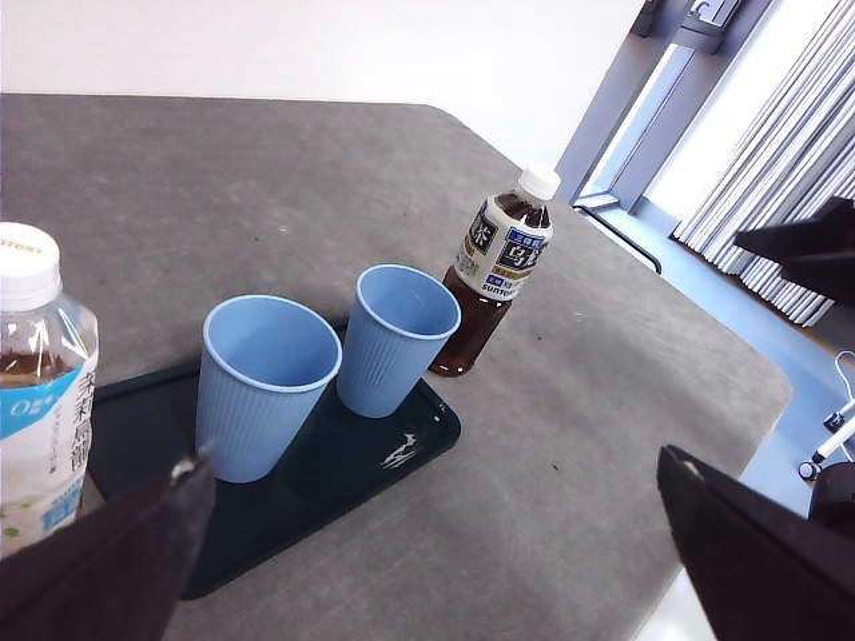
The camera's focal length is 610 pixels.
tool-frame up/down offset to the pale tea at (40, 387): Down: 1.2in.
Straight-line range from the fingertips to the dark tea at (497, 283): 15.9in.
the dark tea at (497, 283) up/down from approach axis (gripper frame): Down: 3.2in.
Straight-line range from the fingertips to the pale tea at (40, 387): 6.9in.
